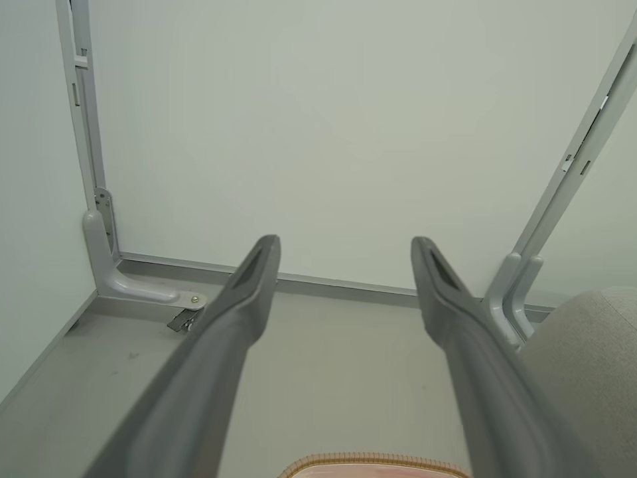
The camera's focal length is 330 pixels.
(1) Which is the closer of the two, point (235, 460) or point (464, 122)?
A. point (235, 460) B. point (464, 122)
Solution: A. point (235, 460)
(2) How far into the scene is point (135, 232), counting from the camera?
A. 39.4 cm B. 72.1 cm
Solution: B. 72.1 cm
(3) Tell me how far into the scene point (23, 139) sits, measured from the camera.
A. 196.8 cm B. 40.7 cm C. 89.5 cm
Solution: B. 40.7 cm
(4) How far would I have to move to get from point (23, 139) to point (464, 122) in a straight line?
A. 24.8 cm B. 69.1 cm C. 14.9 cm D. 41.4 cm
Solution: B. 69.1 cm
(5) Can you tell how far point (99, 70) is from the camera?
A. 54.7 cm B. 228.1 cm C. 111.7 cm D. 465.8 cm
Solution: A. 54.7 cm
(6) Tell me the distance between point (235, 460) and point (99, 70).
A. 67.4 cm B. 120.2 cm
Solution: A. 67.4 cm
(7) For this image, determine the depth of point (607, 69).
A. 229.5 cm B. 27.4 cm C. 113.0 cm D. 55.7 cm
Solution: D. 55.7 cm
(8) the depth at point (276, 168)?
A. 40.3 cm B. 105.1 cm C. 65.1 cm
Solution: C. 65.1 cm
